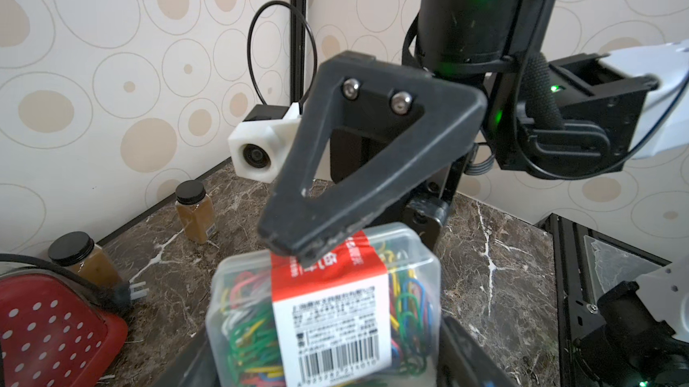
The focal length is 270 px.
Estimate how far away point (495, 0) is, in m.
0.142
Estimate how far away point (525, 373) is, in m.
0.386
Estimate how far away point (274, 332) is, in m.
0.074
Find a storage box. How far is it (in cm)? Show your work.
Pixel: (241, 319)
Endpoints: (212, 351), (439, 304)
Span in pixels = sqrt((439 - 212)^2 + (351 - 304)^2) = 232 px
Actual span ≈ 6.6 cm
Depth = focal length * actual span / span in pixels = 270 * 6.6 / 232 = 7.7 cm
